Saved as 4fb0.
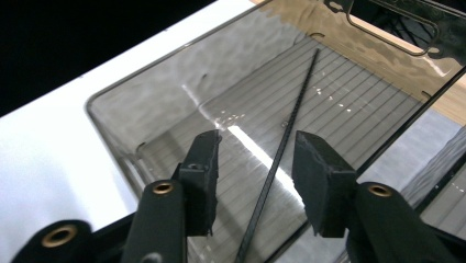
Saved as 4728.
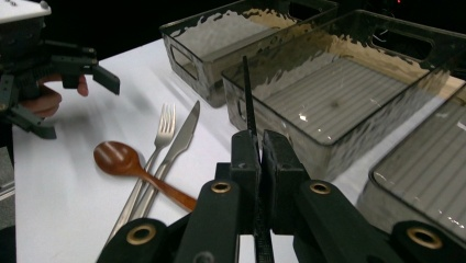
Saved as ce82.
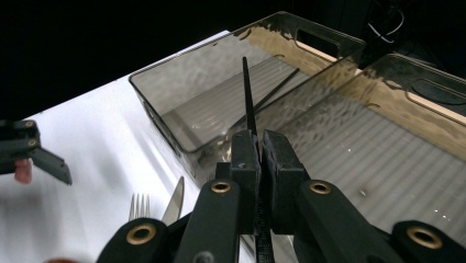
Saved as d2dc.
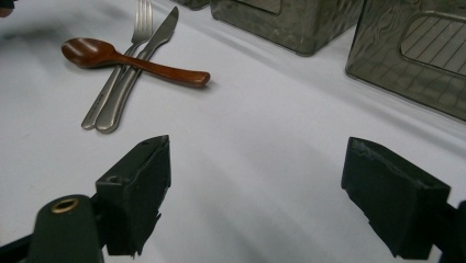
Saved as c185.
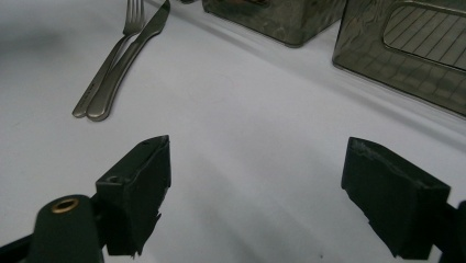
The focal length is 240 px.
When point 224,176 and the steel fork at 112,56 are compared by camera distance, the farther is the steel fork at 112,56.
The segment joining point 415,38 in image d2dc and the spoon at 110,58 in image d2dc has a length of 29.4 cm.
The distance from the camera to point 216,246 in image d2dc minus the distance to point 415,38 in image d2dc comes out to -9.6 cm.
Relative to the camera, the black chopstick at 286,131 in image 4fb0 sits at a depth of 22.6 cm.
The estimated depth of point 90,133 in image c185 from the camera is 18.1 cm.
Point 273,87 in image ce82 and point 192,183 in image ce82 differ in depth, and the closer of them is point 192,183 in image ce82.
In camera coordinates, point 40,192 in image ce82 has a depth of 29.0 cm.
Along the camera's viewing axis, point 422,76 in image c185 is 16.4 cm out.
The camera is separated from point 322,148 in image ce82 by 28.5 cm.
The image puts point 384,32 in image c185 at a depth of 16.7 cm.
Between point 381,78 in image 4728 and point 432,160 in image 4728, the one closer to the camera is point 432,160 in image 4728.
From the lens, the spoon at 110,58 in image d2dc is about 23.9 cm away.
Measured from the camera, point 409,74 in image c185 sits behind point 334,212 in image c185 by 4.3 cm.
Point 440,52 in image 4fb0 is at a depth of 20.2 cm.
